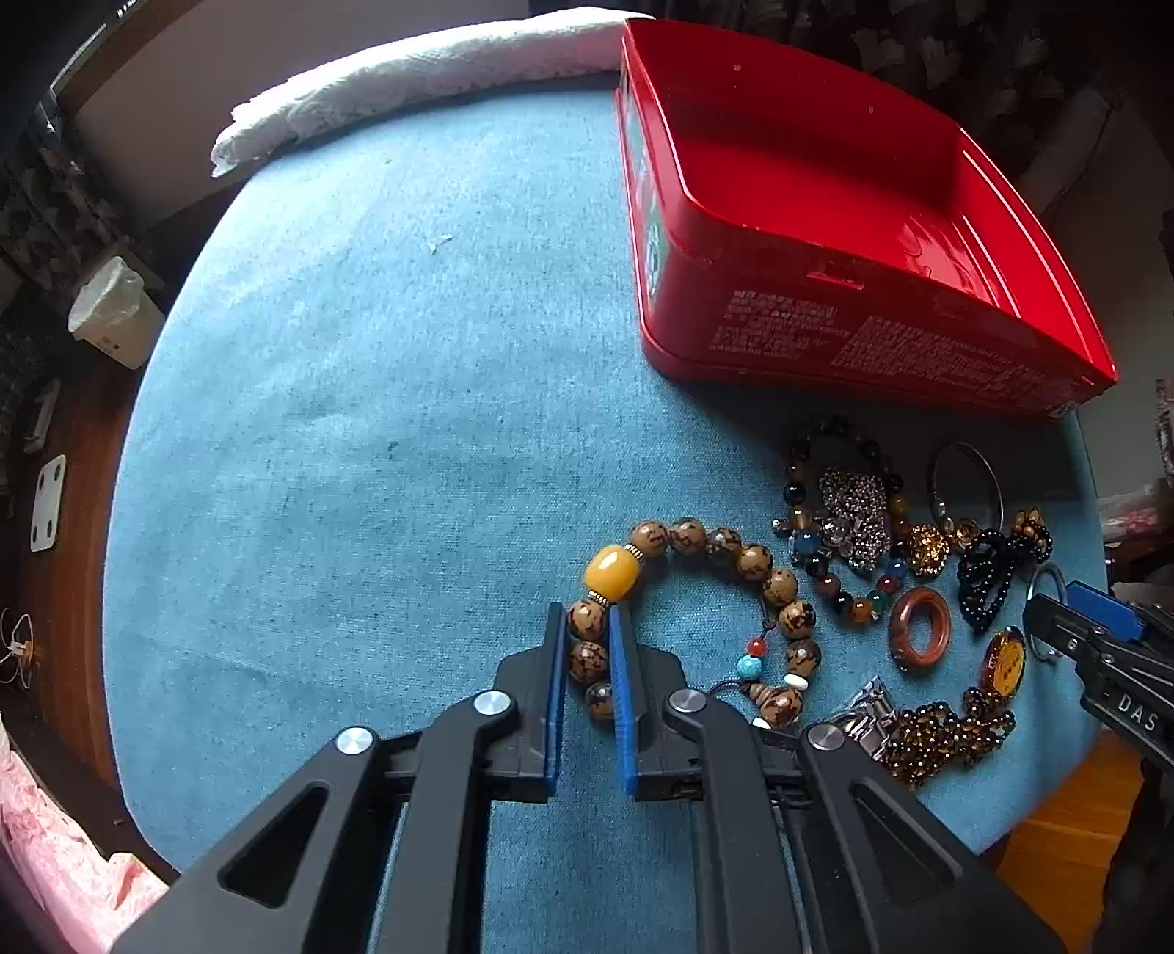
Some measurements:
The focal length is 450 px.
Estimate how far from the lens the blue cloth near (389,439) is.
13.8 cm

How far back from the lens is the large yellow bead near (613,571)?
12.0 cm

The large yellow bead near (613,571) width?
1.3 cm

